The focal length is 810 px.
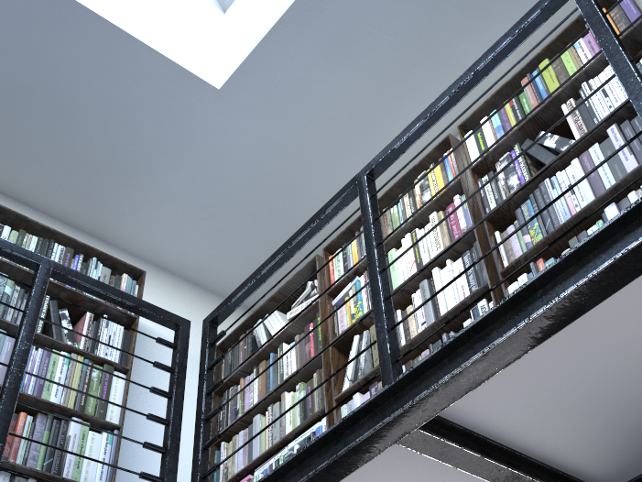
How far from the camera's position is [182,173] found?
3997 millimetres

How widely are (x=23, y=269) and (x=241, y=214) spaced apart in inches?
44.9

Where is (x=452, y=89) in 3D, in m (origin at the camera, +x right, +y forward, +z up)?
(0.38, 2.29, 0.43)

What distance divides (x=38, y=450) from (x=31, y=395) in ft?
0.67

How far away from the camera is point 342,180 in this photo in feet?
13.4

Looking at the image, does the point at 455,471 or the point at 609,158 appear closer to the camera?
the point at 609,158

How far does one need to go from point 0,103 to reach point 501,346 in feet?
9.22

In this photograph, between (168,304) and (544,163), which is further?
(168,304)

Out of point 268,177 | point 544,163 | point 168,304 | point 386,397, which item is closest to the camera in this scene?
point 386,397

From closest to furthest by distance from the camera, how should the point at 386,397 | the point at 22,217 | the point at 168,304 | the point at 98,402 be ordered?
the point at 386,397 < the point at 98,402 < the point at 22,217 < the point at 168,304

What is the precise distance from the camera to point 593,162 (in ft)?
8.82

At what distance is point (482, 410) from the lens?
197 centimetres

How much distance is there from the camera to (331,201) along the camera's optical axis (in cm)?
258

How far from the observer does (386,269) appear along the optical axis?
2200 mm

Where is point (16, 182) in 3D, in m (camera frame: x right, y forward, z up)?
(-1.46, 4.00, 0.28)

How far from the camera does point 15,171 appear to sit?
3.95 m

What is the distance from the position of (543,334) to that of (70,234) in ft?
10.0

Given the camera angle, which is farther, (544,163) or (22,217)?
(22,217)

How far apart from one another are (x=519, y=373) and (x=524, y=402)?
0.13 m

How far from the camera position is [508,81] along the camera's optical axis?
3.24 m

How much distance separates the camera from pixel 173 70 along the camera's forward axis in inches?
142

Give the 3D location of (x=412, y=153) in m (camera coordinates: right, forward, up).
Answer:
(0.45, 3.97, 0.43)

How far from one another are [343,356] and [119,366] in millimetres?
942
